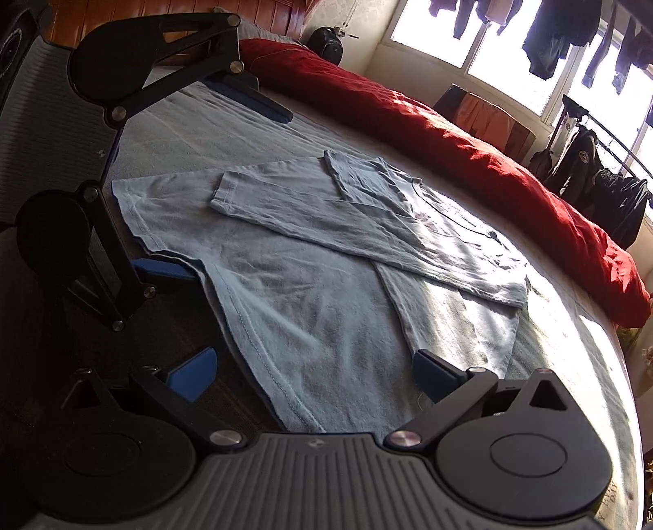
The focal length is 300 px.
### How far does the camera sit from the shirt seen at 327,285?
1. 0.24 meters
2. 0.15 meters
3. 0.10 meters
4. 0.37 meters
1. 0.24 meters

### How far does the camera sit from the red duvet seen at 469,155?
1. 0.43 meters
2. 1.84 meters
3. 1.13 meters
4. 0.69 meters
4. 0.69 meters

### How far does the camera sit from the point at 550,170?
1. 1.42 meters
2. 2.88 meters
1. 1.42 meters

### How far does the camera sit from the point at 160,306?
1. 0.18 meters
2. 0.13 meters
1. 0.18 meters

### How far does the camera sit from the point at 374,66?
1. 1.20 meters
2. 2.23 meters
2. 2.23 meters

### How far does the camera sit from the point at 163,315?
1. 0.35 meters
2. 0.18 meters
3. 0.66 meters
2. 0.18 meters

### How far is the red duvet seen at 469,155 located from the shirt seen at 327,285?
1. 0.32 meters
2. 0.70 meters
2. 0.70 meters

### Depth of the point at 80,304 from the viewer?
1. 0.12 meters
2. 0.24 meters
1. 0.12 meters

